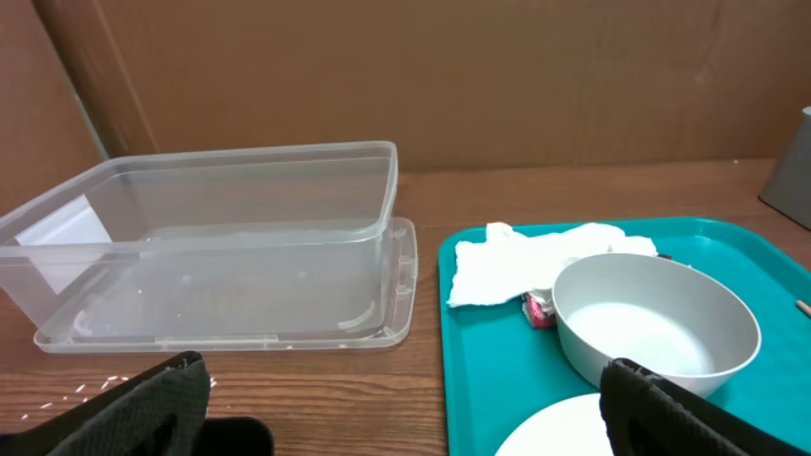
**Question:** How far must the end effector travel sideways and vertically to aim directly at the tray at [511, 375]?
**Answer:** Getting the TCP in line with the tray at [511, 375] takes 73 mm to the right and 147 mm down.

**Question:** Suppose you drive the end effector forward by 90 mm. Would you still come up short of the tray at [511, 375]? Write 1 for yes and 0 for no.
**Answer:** 1

